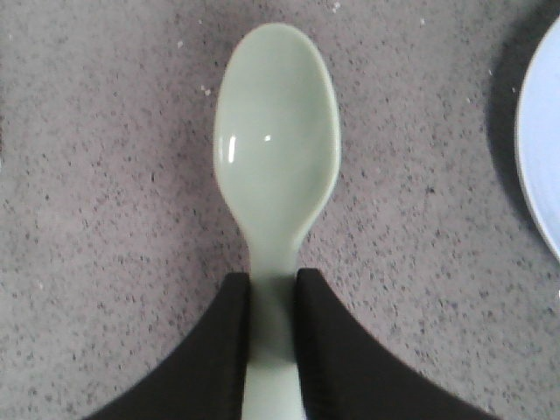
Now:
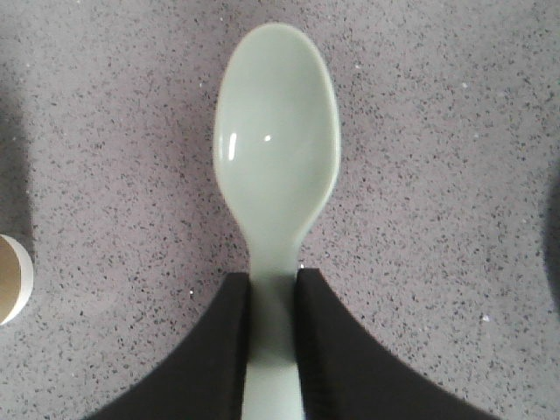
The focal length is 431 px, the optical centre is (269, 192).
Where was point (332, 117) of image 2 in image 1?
moved
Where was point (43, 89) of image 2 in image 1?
out of view
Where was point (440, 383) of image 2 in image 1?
[389, 250]
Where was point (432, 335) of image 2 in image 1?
[381, 206]
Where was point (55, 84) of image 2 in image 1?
out of view
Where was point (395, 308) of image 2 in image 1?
[347, 183]
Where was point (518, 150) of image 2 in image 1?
[463, 34]
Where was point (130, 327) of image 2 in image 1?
[93, 207]
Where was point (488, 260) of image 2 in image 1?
[435, 136]
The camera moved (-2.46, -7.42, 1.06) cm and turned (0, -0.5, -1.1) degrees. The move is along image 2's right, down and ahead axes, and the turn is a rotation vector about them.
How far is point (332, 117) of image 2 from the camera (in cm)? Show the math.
Match in image 1: it moved, so can't triangulate
Estimated depth ≈ 12.0 cm
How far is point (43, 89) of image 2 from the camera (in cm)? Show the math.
Match in image 1: out of view, so can't triangulate
Estimated depth ≈ 28.9 cm
